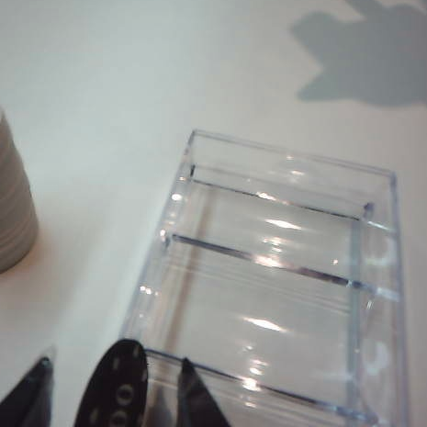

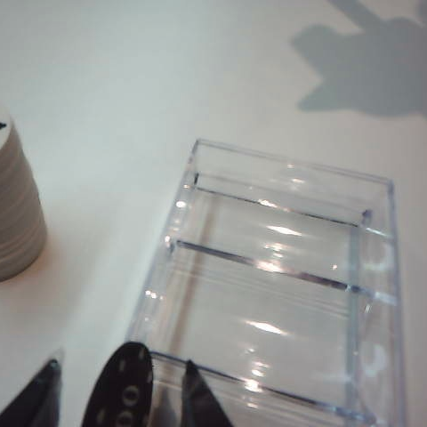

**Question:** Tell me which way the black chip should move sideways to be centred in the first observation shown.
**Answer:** Right.

